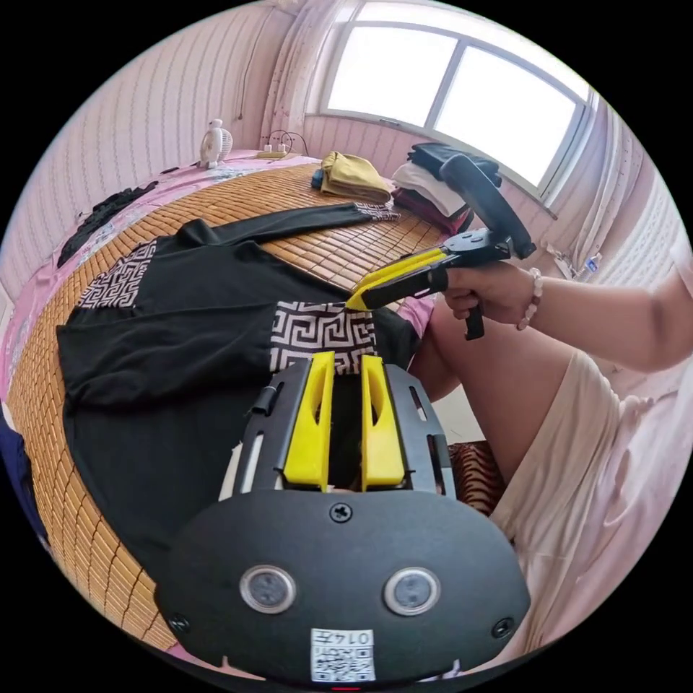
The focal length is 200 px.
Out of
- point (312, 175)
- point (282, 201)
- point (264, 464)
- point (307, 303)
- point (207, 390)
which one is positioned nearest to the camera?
point (264, 464)

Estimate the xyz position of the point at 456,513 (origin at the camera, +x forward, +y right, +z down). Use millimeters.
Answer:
(43, 31, 46)

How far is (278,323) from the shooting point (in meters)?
0.29

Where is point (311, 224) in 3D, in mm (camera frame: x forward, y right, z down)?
(460, -96, -332)

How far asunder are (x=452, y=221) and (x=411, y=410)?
0.82 meters

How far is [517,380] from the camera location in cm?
24.7

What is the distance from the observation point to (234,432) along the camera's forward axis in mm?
204

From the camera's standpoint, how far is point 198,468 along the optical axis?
174 millimetres

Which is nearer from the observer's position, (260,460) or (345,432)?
(260,460)

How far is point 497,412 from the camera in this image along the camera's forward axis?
27.4 centimetres

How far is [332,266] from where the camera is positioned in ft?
1.32

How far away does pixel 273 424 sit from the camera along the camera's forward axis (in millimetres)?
76

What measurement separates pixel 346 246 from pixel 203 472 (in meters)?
0.51

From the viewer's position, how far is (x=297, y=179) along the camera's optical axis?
73.9cm

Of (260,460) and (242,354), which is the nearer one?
(260,460)

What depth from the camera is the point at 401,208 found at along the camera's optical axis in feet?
2.36

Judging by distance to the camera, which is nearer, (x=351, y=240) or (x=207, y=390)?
(x=207, y=390)

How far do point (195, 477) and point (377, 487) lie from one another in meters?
0.23

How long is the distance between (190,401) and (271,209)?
0.60 metres

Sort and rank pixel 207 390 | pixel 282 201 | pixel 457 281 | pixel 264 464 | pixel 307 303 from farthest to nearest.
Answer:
pixel 282 201 > pixel 307 303 > pixel 207 390 > pixel 457 281 > pixel 264 464

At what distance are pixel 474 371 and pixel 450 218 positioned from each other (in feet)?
2.01

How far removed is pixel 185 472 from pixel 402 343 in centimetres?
35.3

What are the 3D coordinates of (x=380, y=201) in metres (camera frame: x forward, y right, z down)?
(0.695, 0.130, -0.629)
